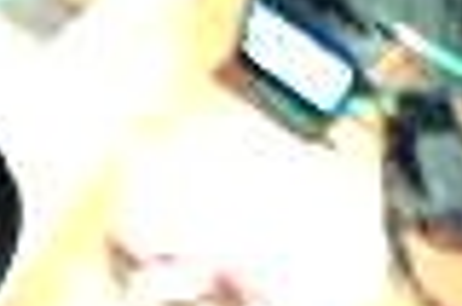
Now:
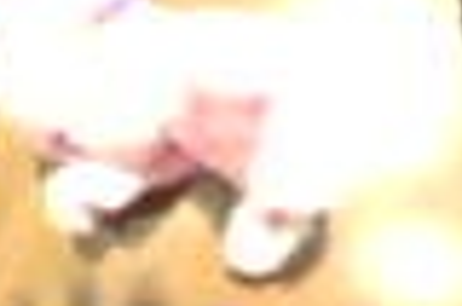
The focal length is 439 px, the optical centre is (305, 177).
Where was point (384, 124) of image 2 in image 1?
[331, 276]
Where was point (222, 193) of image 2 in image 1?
[233, 304]
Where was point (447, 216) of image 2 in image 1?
out of view
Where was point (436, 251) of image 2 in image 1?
out of view
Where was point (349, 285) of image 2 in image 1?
out of view
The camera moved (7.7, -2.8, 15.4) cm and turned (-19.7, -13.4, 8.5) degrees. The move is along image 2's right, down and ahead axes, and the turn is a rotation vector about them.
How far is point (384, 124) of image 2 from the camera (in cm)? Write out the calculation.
In image 1: (331, 276)
Lens distortion: small
Without the rotation = (331, 276) rotated by (19.7, 13.4, -8.5) degrees = (440, 111)
Shift in x = 440 - 384 = 56 px
Pixels from centre = 440 - 305 = 135 px
Depth = (focal length * move right - pixels from centre * move ahead) / shift = (439 * 7.7 - 135 * 15.4) / 56 = (3380.3 - 2079) / 56 = 1301.3 / 56 = 23.2 cm
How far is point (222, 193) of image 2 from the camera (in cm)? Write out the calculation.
In image 1: (233, 304)
Lens distortion: too large to triangulate
Estimated depth ~ 22.6 cm
